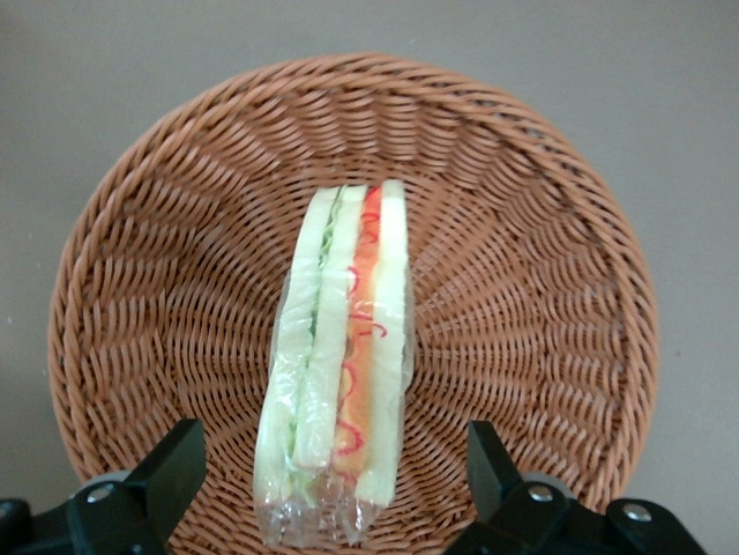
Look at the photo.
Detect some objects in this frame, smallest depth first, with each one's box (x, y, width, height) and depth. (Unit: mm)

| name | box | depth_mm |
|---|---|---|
| wrapped sandwich | [254, 180, 159, 367] | 145 |
| brown wicker basket | [50, 54, 607, 500] | 254 |

